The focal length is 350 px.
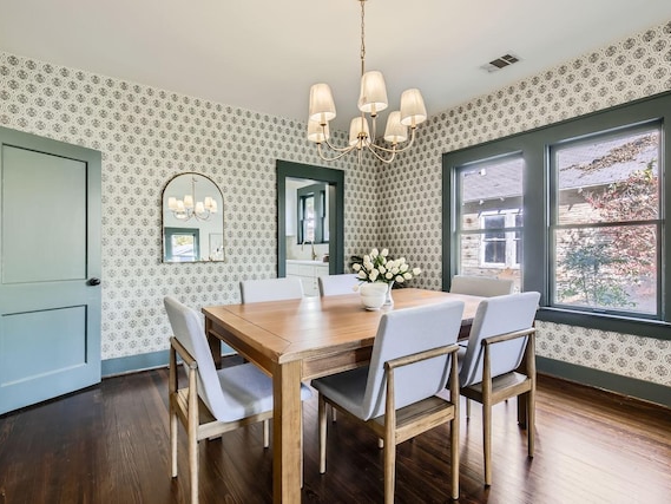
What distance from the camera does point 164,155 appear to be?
11.3 feet

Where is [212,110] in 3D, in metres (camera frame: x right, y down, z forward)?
(-1.32, -1.52, 3.70)

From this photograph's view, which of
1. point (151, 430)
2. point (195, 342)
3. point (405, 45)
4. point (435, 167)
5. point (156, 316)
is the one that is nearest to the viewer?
point (195, 342)

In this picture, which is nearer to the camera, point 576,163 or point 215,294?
point 576,163

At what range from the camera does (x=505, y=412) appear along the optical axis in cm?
255

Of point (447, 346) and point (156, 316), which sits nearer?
point (447, 346)

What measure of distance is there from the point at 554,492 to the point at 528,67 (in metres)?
3.20

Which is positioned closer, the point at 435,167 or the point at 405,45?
the point at 405,45

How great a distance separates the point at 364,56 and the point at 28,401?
12.3 ft

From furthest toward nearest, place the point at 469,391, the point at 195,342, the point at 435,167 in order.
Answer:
1. the point at 435,167
2. the point at 469,391
3. the point at 195,342

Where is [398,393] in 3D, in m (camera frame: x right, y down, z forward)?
(0.27, 0.61, 1.49)

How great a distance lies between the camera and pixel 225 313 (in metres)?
2.06

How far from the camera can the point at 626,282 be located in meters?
2.85

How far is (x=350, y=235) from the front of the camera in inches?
190

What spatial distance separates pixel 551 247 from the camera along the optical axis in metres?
3.26

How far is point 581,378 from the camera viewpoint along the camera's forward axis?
3.00m

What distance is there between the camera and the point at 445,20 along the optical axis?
2.42 meters

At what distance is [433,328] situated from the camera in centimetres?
153

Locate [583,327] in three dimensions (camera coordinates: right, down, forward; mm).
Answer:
(2107, 643, 3003)

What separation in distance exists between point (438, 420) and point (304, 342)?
2.42ft

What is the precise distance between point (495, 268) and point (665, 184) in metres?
1.51

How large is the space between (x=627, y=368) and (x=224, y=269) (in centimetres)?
374

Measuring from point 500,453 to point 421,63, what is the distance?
294cm
